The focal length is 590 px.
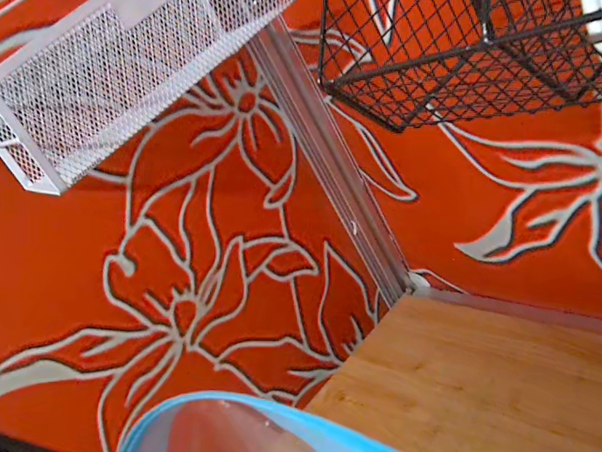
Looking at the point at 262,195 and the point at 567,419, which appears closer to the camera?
the point at 567,419

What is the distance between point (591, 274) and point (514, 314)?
9.1 cm

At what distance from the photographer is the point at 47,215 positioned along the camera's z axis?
549mm

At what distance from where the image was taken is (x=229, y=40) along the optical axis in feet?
1.598

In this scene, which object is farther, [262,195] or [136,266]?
[262,195]

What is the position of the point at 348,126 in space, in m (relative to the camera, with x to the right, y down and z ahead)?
(0.049, -0.102, 0.681)

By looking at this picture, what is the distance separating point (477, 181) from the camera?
0.589m

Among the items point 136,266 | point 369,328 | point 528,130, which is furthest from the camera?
point 369,328

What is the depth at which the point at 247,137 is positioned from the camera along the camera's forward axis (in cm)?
66.6

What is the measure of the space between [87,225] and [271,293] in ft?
0.744

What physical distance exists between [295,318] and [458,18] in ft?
1.207

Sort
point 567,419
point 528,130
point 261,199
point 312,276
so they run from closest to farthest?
1. point 567,419
2. point 528,130
3. point 261,199
4. point 312,276

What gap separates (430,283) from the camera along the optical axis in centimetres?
74.9

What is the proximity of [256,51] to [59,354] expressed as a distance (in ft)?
1.212

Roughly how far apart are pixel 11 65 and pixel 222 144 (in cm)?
29.2

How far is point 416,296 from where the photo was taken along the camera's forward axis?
71.9cm

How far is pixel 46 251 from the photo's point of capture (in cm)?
55.0

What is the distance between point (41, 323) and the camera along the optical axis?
1.798 feet

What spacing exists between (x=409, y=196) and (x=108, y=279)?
34.0 centimetres

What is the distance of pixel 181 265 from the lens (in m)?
0.628

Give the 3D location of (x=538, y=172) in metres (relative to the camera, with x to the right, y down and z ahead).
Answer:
(0.200, -0.041, 0.528)

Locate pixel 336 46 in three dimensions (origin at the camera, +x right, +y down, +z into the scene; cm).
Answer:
(3.2, -16.5, 61.0)

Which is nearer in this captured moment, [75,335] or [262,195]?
[75,335]
